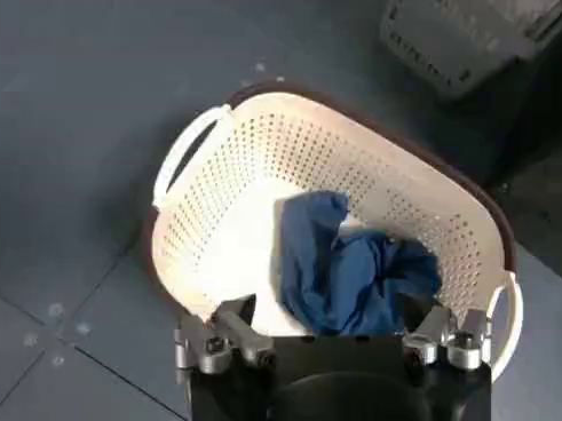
camera depth of the surface at (303, 155) (m)	0.52
shallower of the surface at (205, 163) and the surface at (41, 184)	surface at (205, 163)
the surface at (38, 84) z-depth (m)	0.61
depth at the surface at (26, 328) (m)	0.50
measured depth of the surface at (556, 265) (m)	0.63
the surface at (307, 307) camera distance (m)	0.50
